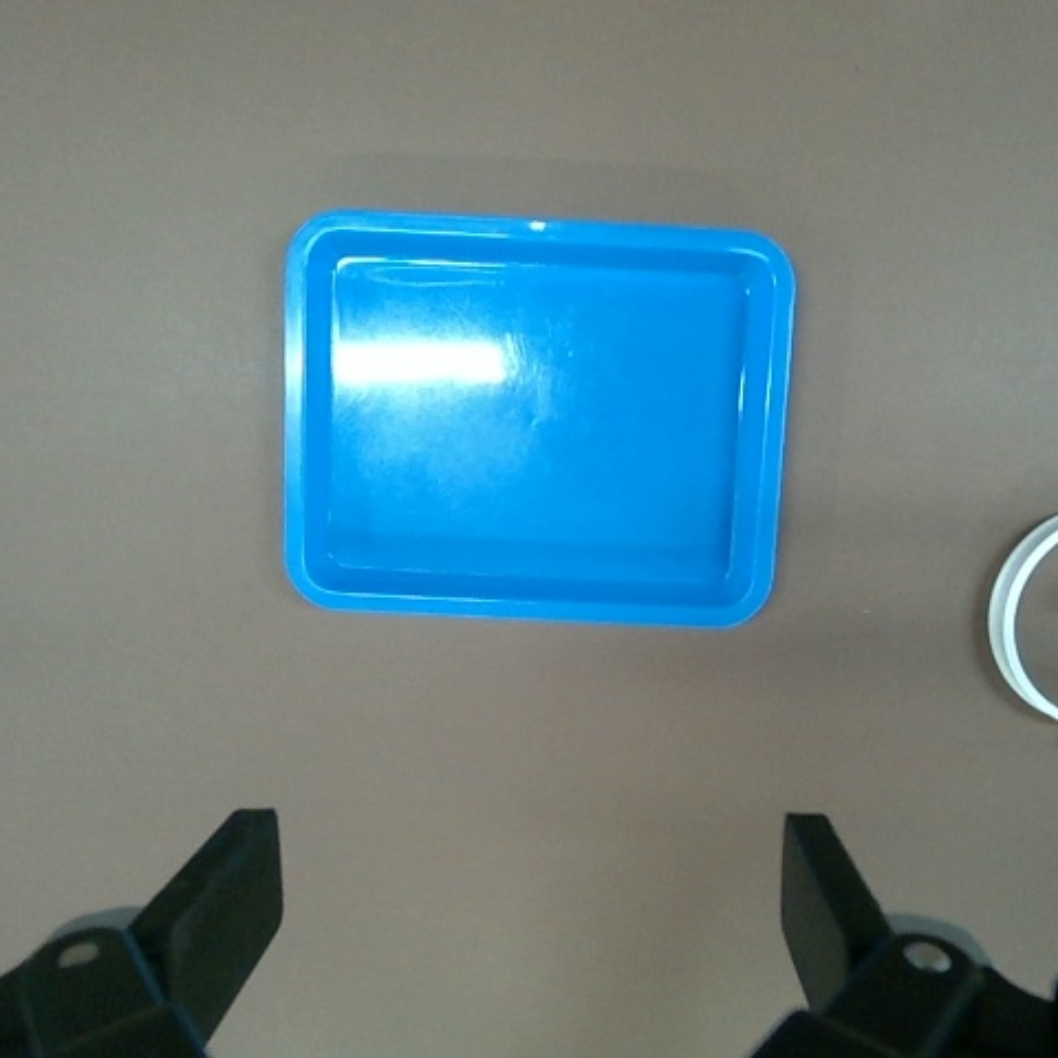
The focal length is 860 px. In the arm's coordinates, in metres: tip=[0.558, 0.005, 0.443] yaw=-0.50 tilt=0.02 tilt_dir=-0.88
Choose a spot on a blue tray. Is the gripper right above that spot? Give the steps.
Blue tray: pixel (534, 596)
Where the gripper would land: (560, 566)
Gap right in the image ~ -0.018 m
Gap up in the image ~ -0.018 m
Image right, in the arm's axes = (cos(yaw), sin(yaw)) = (cos(-0.50), sin(-0.50)) = (0.878, -0.479)
Image up, in the arm's axes = (-sin(yaw), cos(yaw)) = (0.479, 0.878)
Move = gap right * image right + gap up * image up = -0.018 * (0.878, -0.479) + (-0.018) * (0.479, 0.878) = (-0.024, -0.007) m
Target = tip + move = (0.558, 0.005) + (-0.024, -0.007) = (0.534, -0.002) m
Length of the move = sqrt((-0.024)**2 + (-0.007)**2) = 0.025 m
Lined up (within 0.02 m)? 0.025 >= 0.02, so no
